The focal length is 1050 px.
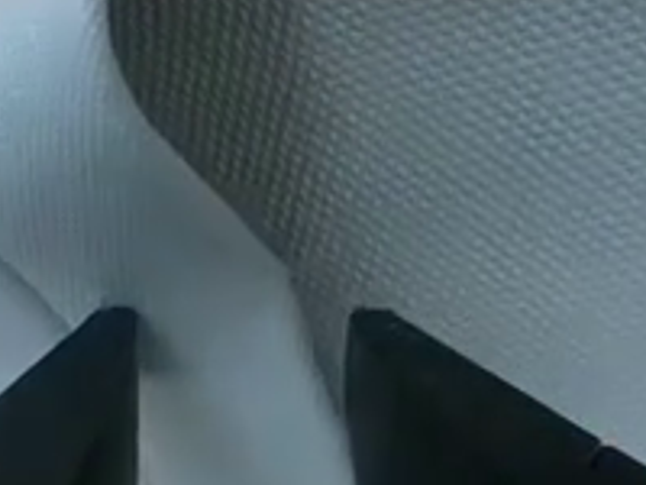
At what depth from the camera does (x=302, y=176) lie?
0.15 m

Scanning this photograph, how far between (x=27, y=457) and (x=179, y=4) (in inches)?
2.94

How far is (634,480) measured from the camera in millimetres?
73

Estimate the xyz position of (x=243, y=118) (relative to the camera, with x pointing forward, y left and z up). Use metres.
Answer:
(0.140, 0.011, 0.017)

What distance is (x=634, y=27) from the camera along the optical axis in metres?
0.13

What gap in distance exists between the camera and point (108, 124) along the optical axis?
124 millimetres

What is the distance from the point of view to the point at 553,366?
16.1 cm

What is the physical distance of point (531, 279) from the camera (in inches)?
6.04

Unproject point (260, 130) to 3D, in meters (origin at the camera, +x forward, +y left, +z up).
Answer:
(0.142, 0.009, 0.015)

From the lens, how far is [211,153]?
14.2 centimetres

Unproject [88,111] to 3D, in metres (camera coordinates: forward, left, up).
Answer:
(0.123, 0.028, 0.016)

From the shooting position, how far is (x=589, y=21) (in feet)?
0.43

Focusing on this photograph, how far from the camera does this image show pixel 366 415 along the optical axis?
0.319 ft
